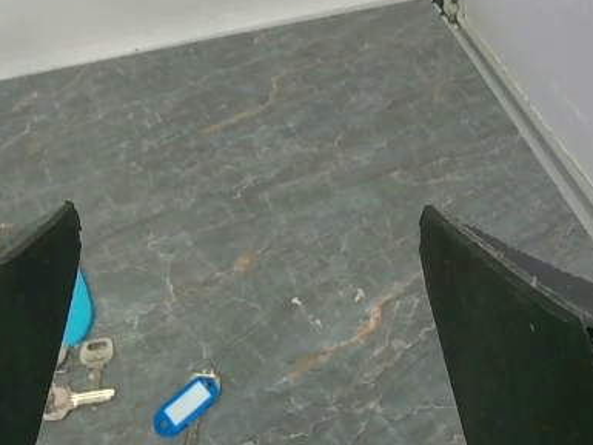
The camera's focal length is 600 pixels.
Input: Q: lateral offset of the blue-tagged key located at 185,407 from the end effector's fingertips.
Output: left by 45 millimetres
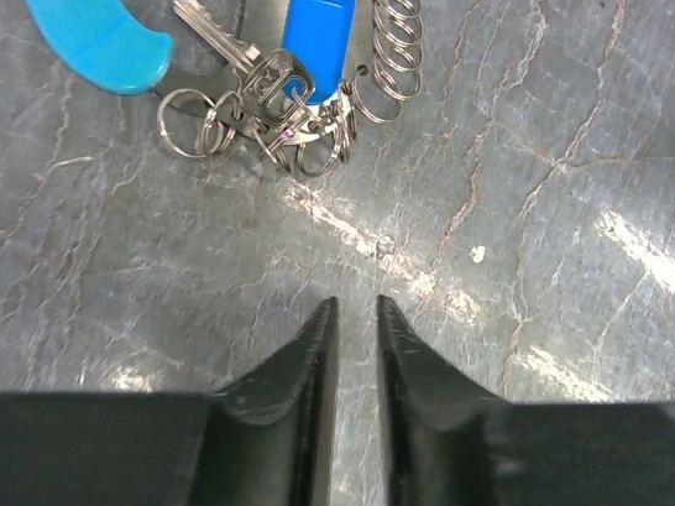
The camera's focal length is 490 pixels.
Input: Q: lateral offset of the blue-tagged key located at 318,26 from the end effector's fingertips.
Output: left by 13 millimetres
